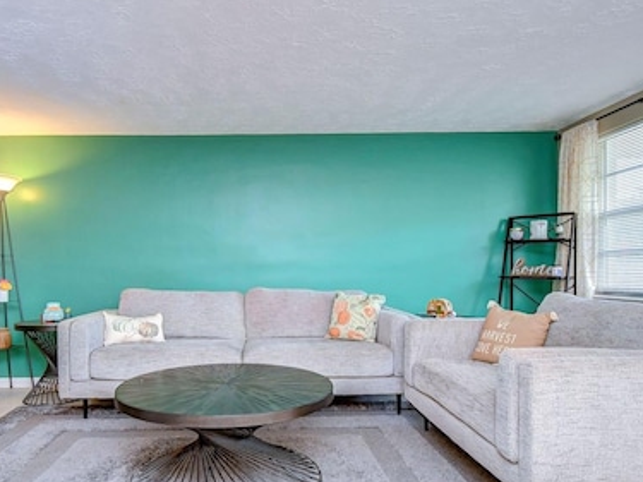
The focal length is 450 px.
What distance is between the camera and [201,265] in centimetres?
398

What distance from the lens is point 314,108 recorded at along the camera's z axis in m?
3.46

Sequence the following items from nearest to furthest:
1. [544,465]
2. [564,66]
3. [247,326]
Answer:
[544,465]
[564,66]
[247,326]

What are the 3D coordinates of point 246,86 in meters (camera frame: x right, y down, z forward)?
(-0.52, -1.03, 2.96)

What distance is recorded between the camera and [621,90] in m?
3.41

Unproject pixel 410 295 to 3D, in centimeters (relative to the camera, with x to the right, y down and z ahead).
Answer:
(78, 51, 422)

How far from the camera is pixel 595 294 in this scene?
3.88 m

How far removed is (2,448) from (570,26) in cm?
374

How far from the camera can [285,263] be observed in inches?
161

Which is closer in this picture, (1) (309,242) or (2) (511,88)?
(2) (511,88)

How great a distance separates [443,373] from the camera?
7.95 ft

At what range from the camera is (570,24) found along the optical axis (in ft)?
7.86

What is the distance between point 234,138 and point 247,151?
0.18 meters

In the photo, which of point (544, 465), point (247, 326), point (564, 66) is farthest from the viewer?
point (247, 326)

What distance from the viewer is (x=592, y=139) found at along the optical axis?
3.91 meters

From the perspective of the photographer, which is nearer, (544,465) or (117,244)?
(544,465)

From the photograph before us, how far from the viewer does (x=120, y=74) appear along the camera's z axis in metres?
2.64

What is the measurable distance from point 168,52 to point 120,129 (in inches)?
61.7

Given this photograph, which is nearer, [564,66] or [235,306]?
[564,66]

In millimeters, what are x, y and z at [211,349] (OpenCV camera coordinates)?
(-780, 753, 3020)

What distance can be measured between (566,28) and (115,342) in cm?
327

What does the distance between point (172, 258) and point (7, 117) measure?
5.63 feet

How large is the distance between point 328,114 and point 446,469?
257 cm
